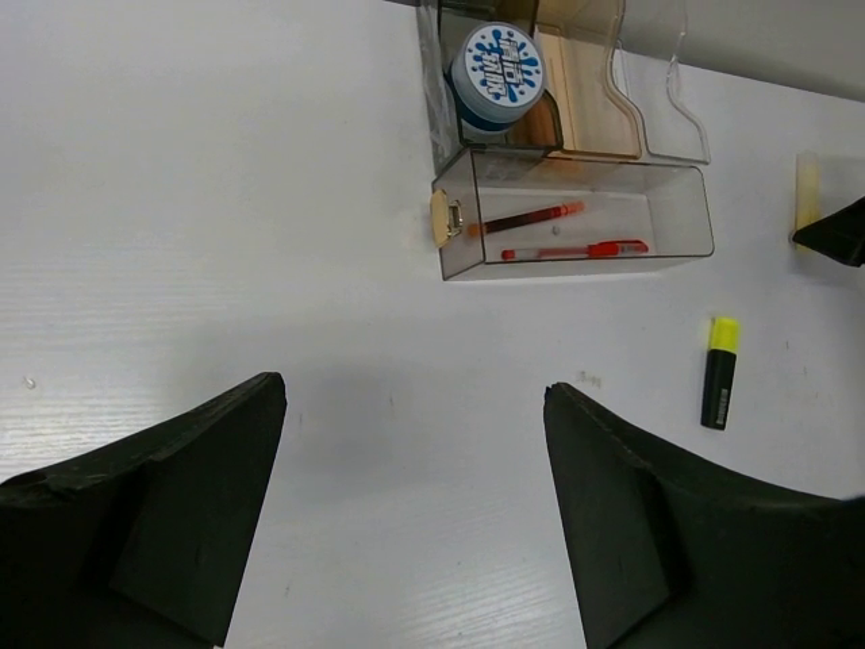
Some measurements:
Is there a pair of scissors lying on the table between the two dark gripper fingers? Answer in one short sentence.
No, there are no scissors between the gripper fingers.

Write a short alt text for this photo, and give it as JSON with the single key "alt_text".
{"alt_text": "A robot gripper above a white table with a clear plastic organizer and some pens"}

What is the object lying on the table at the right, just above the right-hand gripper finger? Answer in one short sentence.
It is a highlighter with a black body and a yellow cap.

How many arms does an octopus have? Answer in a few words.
Eight arms

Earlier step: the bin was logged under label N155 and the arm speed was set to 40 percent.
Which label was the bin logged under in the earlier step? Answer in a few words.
Label N155

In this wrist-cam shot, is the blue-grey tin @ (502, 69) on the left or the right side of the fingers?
right

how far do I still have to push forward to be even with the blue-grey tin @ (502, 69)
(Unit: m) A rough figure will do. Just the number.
0.28

